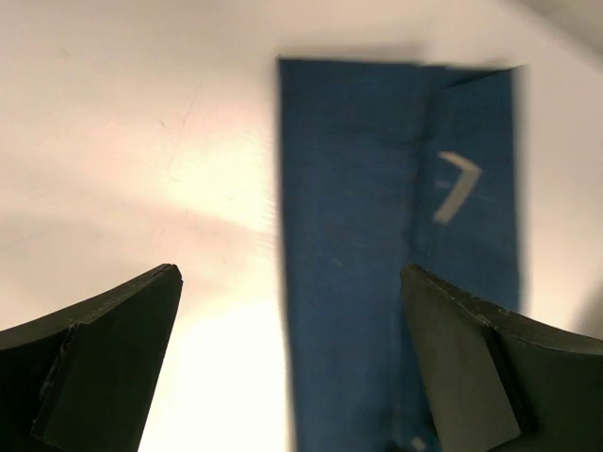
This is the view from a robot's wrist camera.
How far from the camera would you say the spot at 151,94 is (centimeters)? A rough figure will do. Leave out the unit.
23
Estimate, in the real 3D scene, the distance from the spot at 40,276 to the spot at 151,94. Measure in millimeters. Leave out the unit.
135
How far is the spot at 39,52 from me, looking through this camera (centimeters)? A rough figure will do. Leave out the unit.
21
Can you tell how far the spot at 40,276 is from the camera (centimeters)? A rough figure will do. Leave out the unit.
23
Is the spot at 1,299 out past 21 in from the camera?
No
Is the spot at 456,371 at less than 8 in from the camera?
Yes
